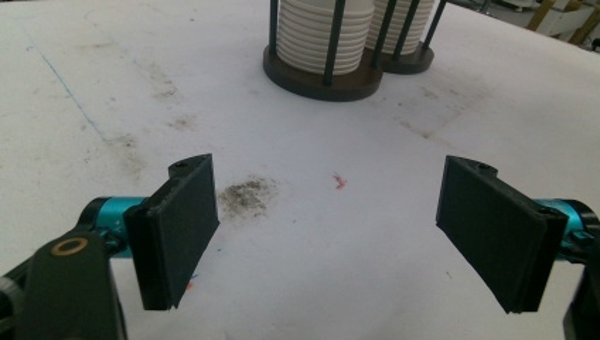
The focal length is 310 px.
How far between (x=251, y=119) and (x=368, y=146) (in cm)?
8.2

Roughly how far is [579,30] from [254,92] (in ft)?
11.161

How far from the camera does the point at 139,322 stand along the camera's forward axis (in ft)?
0.357

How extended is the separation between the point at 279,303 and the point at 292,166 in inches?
3.24

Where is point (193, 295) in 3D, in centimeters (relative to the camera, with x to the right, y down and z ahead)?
(-4.2, 4.9, 11.9)

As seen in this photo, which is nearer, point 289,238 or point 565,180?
point 289,238

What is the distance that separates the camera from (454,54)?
38.0 centimetres

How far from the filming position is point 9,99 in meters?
0.190

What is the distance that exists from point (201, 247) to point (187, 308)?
0.038 metres

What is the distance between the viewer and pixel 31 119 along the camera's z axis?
0.588ft

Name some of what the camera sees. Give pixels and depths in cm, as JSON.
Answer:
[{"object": "holder", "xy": [324, 78], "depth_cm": 23.8}]

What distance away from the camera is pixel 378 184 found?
182 millimetres

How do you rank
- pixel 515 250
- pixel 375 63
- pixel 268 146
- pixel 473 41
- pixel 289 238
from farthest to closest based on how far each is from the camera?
pixel 473 41
pixel 375 63
pixel 268 146
pixel 289 238
pixel 515 250

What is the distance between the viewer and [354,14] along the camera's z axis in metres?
0.225

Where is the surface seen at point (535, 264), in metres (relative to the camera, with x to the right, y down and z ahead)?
(0.052, 0.021, 0.067)

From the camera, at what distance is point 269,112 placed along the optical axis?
0.727 ft

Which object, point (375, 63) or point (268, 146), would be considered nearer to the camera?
point (268, 146)

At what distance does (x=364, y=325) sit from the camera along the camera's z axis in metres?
0.120
